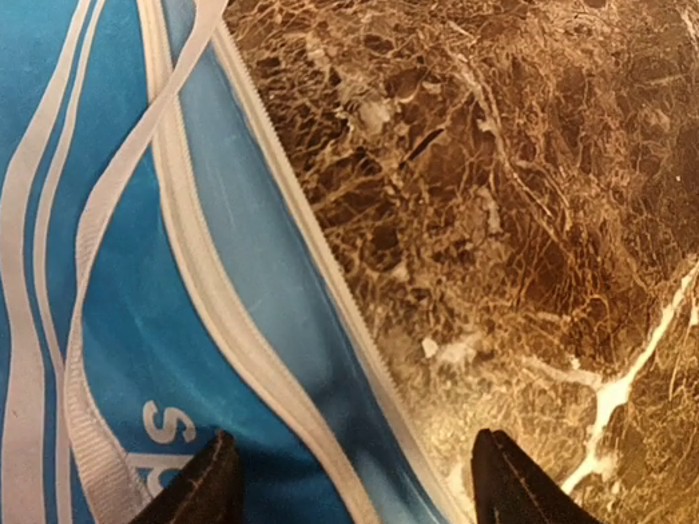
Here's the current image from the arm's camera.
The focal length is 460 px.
Operator: Does a rightward nudge carry the white strap at <114, 489> away from the centre or toward the centre of the image?
Robot: toward the centre
Operator: Seen from the wrist camera, if the gripper carried a box over to the white strap at <114, 489>, which way would the gripper move, left or right?
Robot: left
